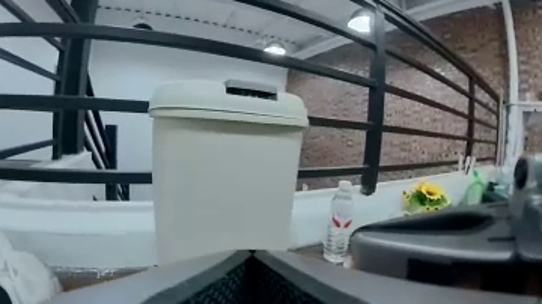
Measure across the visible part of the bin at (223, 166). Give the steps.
Actual size ≈ 18.1 cm
Edge pixels: (152, 173), (298, 167)
Size in pixels = √((298 − 152)² + (173 − 167)²) = 146 px
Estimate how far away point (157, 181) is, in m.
0.26
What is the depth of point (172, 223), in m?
0.25
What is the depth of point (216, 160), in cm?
24.4
